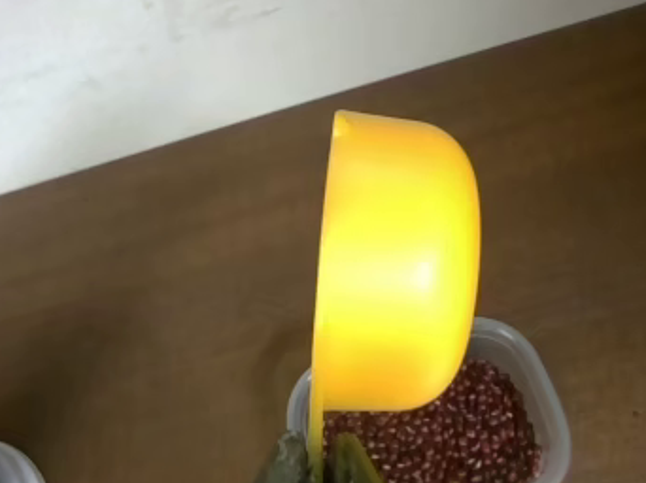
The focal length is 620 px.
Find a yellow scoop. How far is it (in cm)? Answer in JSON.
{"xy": [399, 212], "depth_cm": 10.0}
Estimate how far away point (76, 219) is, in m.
0.59
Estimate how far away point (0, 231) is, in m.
0.60
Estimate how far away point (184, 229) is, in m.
0.56
